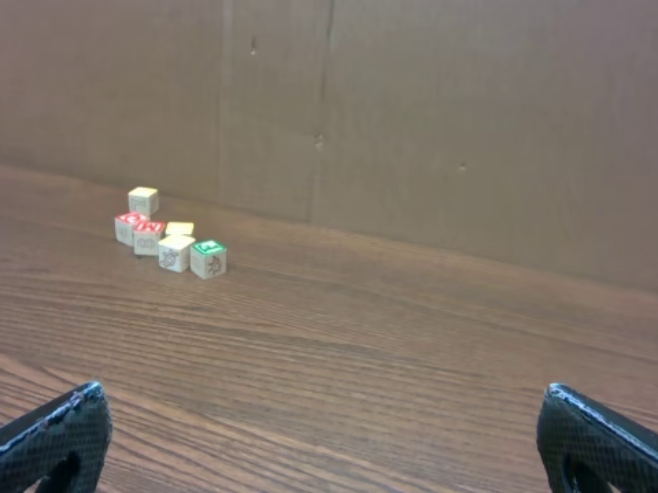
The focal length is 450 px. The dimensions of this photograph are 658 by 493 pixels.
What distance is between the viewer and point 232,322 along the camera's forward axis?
41.9cm

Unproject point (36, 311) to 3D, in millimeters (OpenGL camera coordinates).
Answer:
(-269, -60, -401)

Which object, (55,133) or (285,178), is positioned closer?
(285,178)

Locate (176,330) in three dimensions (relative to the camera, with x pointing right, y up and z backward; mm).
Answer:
(-138, -76, -399)

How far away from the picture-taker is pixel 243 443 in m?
0.301

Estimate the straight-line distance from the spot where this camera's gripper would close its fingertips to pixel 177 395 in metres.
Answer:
0.273

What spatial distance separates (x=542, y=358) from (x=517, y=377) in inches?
1.84

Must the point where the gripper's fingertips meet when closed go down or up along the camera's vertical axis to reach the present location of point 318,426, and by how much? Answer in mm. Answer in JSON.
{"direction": "down", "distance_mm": 96}

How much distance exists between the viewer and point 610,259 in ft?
1.879

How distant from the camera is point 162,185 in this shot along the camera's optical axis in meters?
0.692

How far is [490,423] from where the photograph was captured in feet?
1.124

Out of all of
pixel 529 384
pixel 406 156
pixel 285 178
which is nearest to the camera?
pixel 529 384

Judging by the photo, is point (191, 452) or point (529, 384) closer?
point (191, 452)

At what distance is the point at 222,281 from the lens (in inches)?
19.02

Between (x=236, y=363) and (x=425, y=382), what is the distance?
160mm

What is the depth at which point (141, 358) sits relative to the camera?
364 millimetres

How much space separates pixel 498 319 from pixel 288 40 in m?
0.421

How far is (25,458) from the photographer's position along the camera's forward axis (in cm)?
6.8

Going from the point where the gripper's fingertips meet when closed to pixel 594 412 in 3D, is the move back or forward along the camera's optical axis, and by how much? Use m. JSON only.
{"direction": "back", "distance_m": 0.017}

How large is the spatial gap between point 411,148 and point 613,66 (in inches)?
9.25

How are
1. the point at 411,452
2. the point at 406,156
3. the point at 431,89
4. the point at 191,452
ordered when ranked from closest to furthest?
1. the point at 191,452
2. the point at 411,452
3. the point at 431,89
4. the point at 406,156

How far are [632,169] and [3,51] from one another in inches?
35.51

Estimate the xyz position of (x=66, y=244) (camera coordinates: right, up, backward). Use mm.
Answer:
(-312, 3, -520)

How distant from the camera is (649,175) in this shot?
52.4 cm

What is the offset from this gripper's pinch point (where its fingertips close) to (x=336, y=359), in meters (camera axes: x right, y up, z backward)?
(0.008, -0.064, -0.294)

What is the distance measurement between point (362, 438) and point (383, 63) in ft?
1.413

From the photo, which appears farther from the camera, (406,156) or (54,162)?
(54,162)
